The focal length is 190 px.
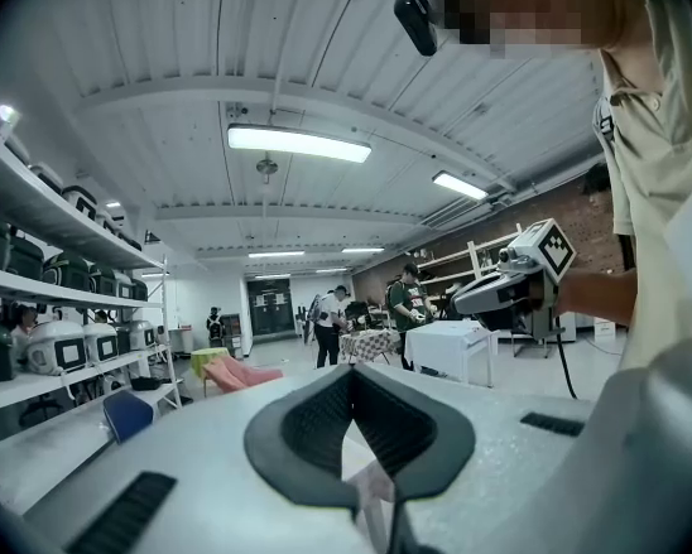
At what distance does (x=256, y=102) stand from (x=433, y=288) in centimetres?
491.5

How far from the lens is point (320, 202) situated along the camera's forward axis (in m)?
3.077

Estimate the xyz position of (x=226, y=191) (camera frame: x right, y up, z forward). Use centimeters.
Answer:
(-166.6, 118.8, 226.9)

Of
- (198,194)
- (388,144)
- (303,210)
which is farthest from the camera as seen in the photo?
(303,210)

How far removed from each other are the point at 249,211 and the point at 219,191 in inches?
22.30

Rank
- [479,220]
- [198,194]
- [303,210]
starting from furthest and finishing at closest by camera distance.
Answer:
[479,220] → [303,210] → [198,194]

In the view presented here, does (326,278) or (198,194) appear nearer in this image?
(198,194)

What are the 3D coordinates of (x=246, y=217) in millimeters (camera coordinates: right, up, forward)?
(-1532, 910, 2680)

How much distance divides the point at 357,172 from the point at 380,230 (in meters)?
2.460

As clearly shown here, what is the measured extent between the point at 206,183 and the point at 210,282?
3.735 metres

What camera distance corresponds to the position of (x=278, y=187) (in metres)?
2.459

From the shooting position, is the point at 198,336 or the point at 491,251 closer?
the point at 491,251

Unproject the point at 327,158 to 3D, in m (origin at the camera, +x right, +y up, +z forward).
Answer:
(-0.222, 1.422, 2.050)

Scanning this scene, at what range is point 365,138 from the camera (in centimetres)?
178.6

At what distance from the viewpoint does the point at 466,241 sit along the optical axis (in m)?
4.001

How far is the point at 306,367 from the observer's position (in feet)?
12.337

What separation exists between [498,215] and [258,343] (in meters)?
6.903

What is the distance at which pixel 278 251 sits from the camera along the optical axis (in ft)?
13.892

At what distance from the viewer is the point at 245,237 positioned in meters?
3.956

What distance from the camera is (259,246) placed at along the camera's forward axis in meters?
4.649

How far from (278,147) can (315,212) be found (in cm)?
182.6

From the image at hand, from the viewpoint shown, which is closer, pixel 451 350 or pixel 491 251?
pixel 451 350

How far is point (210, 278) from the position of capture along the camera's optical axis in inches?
189.59
